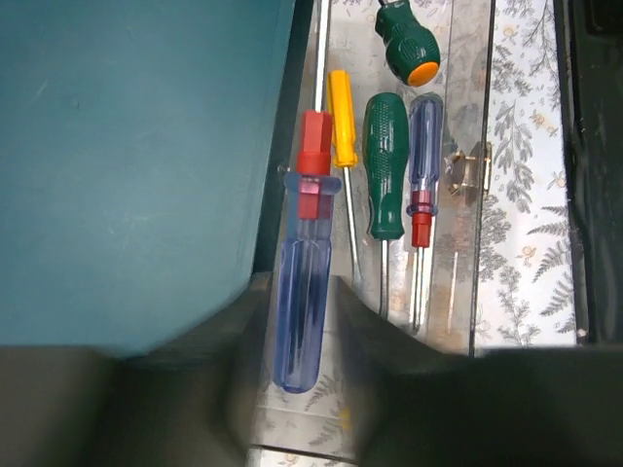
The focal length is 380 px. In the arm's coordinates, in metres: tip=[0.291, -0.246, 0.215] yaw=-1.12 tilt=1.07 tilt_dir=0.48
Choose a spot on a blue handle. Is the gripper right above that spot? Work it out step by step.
Blue handle: pixel (303, 253)
Spot straight below the gripper: (300, 283)
Error right in the picture ~ 0.002 m
Error up in the picture ~ 0.010 m
Picture right, in the arm's axes = (cos(yaw), sin(yaw)) = (cos(-1.12), sin(-1.12)) = (0.436, -0.900)
Picture up, in the arm's axes = (-sin(yaw), cos(yaw)) = (0.900, 0.436)
Move = error right * picture right + error up * picture up = 0.002 * (0.436, -0.900) + 0.010 * (0.900, 0.436) = (0.010, 0.003) m
Target = tip + move = (0.291, -0.246) + (0.010, 0.003) = (0.301, -0.243) m
Distance to move = sqrt(0.010**2 + 0.003**2) = 0.010 m
Lined up (within 0.02 m)? 0.010 < 0.02, so yes
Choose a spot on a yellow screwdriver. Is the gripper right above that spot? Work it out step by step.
Yellow screwdriver: pixel (341, 111)
Spot straight below the gripper: (300, 283)
Error right in the picture ~ 0.022 m
Error up in the picture ~ 0.123 m
Picture right, in the arm's axes = (cos(yaw), sin(yaw)) = (cos(-1.12), sin(-1.12)) = (0.436, -0.900)
Picture up, in the arm's axes = (-sin(yaw), cos(yaw)) = (0.900, 0.436)
Move = error right * picture right + error up * picture up = 0.022 * (0.436, -0.900) + 0.123 * (0.900, 0.436) = (0.120, 0.034) m
Target = tip + move = (0.291, -0.246) + (0.120, 0.034) = (0.411, -0.212) m
Distance to move = sqrt(0.120**2 + 0.034**2) = 0.125 m
Lined up (within 0.02 m)? 0.125 >= 0.02, so no
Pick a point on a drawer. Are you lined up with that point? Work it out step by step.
Drawer: pixel (466, 88)
Spot straight below the gripper: (300, 283)
Error right in the picture ~ 0.149 m
Error up in the picture ~ 0.204 m
Picture right, in the arm's axes = (cos(yaw), sin(yaw)) = (cos(-1.12), sin(-1.12)) = (0.436, -0.900)
Picture up, in the arm's axes = (-sin(yaw), cos(yaw)) = (0.900, 0.436)
Move = error right * picture right + error up * picture up = 0.149 * (0.436, -0.900) + 0.204 * (0.900, 0.436) = (0.249, -0.045) m
Target = tip + move = (0.291, -0.246) + (0.249, -0.045) = (0.540, -0.291) m
Distance to move = sqrt(0.249**2 + (-0.045)**2) = 0.253 m
Lined up (within 0.02 m)? 0.253 >= 0.02, so no
